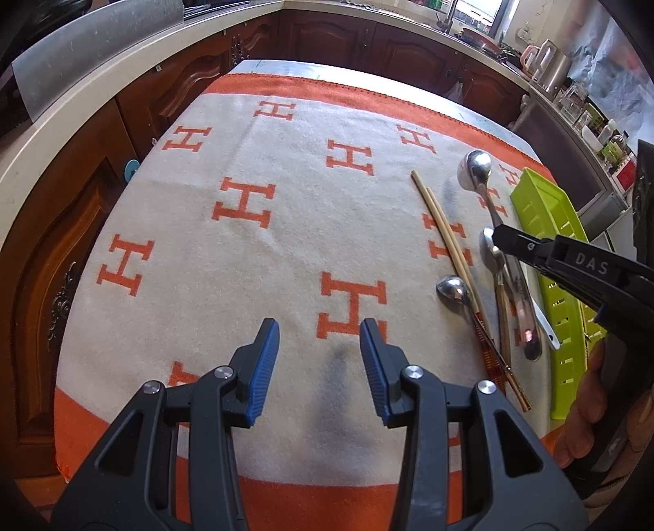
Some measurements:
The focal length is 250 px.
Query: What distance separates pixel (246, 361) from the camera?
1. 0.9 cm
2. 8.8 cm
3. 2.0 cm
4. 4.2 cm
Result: 2
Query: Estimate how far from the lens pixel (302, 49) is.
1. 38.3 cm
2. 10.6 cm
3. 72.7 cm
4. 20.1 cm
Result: 3
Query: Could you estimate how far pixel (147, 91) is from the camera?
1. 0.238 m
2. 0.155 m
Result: 1
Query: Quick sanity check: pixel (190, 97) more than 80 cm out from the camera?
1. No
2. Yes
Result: 1
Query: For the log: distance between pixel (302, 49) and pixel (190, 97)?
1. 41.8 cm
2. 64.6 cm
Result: 2
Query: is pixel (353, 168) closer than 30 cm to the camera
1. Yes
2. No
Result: 1
